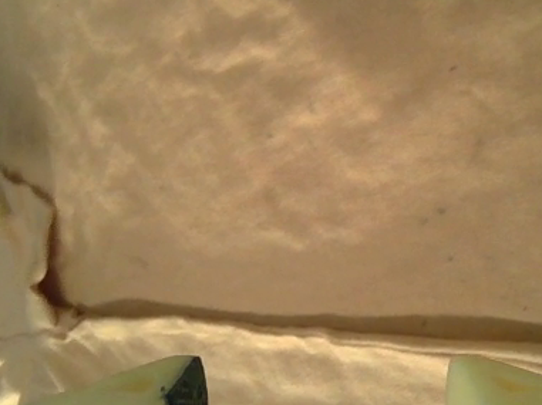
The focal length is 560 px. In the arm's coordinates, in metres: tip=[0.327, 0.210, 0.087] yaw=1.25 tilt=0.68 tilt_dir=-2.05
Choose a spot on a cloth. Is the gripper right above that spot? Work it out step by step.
Cloth: at (332, 110)
Spot straight below the gripper: (502, 228)
Error right in the picture ≈ -0.056 m
Error up in the picture ≈ 0.025 m
Picture right, in the arm's axes = (cos(yaw), sin(yaw)) = (cos(1.25), sin(1.25)) = (0.315, 0.949)
Picture up, in the arm's axes = (-sin(yaw), cos(yaw)) = (-0.949, 0.315)
Move = error right · picture right + error up · picture up = -0.056 · (0.315, 0.949) + 0.025 · (-0.949, 0.315) = (-0.041, -0.045) m
Goal = tip + move = (0.327, 0.210) + (-0.041, -0.045) = (0.286, 0.165) m
Distance to move = √((-0.041)² + (-0.045)²) = 0.061 m
Lined up (within 0.02 m)? 0.061 ≥ 0.02, so no
